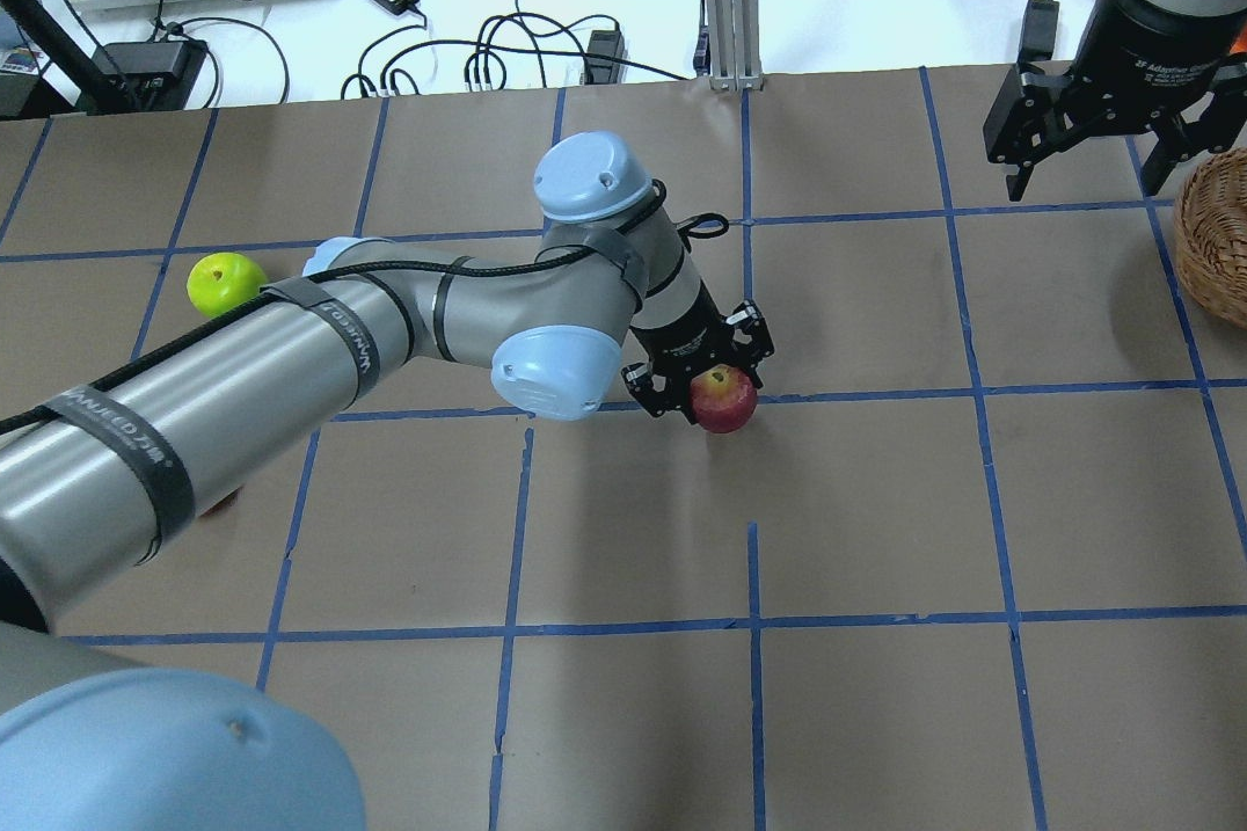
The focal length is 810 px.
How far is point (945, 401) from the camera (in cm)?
87.0
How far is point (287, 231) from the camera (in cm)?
102.1
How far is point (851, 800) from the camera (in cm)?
71.6
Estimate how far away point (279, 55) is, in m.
1.27
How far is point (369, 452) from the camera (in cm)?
88.2
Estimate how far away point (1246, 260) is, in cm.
89.8
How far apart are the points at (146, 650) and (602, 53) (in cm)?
94.4
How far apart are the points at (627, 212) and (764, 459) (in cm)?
36.8
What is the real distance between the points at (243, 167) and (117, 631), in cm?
59.7
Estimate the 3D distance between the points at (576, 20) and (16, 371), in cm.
87.0
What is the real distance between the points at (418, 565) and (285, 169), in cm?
59.2
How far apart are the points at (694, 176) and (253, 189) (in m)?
0.57
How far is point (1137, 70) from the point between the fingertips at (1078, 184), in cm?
14.3
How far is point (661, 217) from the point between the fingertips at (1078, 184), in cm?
29.5
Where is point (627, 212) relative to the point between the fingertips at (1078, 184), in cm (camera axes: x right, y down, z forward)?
-31.4, 2.2, -1.0
